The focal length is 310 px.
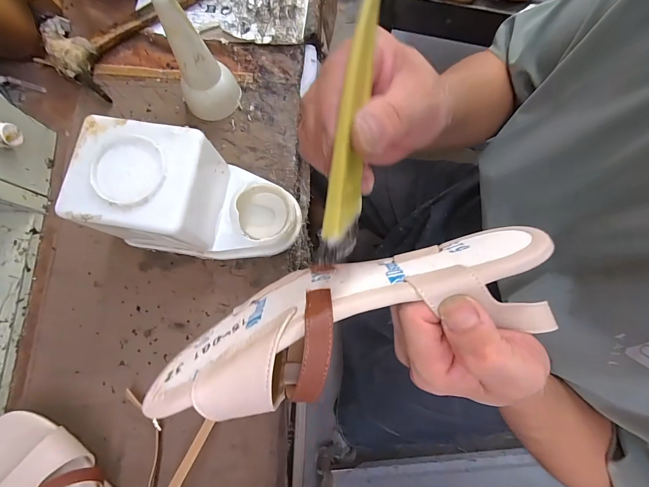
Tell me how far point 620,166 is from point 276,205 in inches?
11.68

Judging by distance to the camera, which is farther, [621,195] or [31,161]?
[31,161]

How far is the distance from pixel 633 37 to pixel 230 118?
38.4cm

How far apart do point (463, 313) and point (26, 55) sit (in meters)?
0.595

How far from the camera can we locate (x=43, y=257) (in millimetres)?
370

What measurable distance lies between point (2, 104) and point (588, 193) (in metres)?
0.580

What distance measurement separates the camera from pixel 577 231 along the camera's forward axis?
0.255 metres

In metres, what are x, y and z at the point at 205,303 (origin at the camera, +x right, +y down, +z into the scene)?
(-0.138, 0.070, 0.359)

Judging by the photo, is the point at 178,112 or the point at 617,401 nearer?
the point at 617,401

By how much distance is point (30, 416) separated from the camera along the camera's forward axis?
287 mm

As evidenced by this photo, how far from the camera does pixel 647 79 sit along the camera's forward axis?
7.89 inches

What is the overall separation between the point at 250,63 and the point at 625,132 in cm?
40.4

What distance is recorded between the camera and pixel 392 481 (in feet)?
2.566

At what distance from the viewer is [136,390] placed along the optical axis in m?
0.341

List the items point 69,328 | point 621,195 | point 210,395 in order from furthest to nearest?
point 69,328 → point 621,195 → point 210,395

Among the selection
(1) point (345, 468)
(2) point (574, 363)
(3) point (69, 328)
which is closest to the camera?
(2) point (574, 363)

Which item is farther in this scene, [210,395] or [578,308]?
[578,308]

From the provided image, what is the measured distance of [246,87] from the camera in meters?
0.414

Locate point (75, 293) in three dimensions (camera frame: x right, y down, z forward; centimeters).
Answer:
(-29.2, 5.9, 36.3)

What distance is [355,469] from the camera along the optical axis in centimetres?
78.2

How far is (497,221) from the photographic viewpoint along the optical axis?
327mm

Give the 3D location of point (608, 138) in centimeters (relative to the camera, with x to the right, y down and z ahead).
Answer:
(20.5, -7.5, 22.3)

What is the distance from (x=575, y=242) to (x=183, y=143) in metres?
0.345
